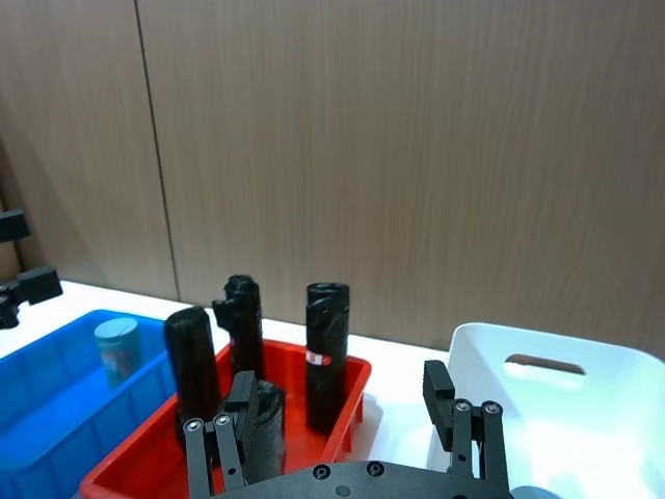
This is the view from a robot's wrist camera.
Operator: how far is the point at 102,443 from the point at 633,141 in real life
(Unit: centimetres)
Robot: Just about 63.1 centimeters.
Operator: What's the depth to the point at 181,352 in centimetres?
Robot: I'd say 36.0 centimeters.
Operator: quick check: the point at 102,443 or the point at 43,475 closer to cam?
Robot: That's the point at 43,475.
Operator: the depth at the point at 431,61 in centimetres?
Robot: 48.0 centimeters.
Operator: How much further from the camera does the point at 348,43 appear to be than the point at 633,141 in centimetres?
Robot: 7.0 centimeters more distance.
Operator: i need the depth for the point at 82,36
(Unit: centimetres)
Robot: About 62.3 centimeters from the camera.
Operator: The point at 431,61 is how far from the point at 181,352 in centimetres?
Robot: Estimated: 41.8 centimeters.
